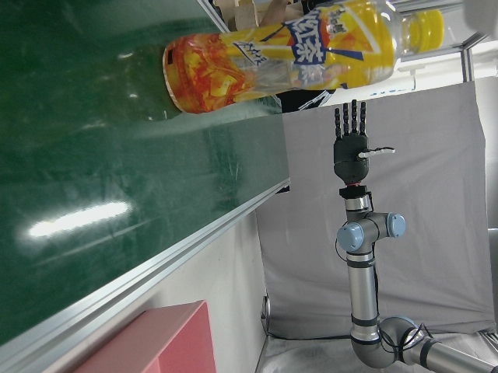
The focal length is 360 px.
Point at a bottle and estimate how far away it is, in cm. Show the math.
Position in the image: (346, 44)
Edge pixels: (297, 20), (313, 89)
Size in the image = sqrt((313 - 297)**2 + (89 - 20)**2) = 71 px
Physical size ~ 5.5 cm
Depth = focal length * physical size / size in the image = 360 * 5.5 / 71 = 27.9 cm
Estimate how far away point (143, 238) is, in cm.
23.5
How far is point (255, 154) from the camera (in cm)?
68.1
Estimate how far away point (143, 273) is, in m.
0.231
